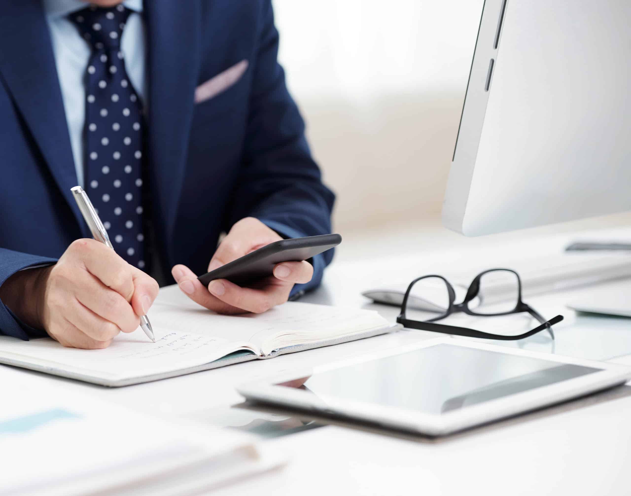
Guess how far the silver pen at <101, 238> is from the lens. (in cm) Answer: Depth: 91.3 cm.
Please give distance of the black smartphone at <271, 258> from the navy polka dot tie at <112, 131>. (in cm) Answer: That's roughly 38.6 cm.
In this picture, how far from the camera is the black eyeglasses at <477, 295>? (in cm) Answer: It's about 108.0 cm away.
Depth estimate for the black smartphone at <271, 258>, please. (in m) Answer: Roughly 0.940 m.
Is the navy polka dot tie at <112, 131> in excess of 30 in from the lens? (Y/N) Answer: Y.
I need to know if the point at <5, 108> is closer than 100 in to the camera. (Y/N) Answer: Y.
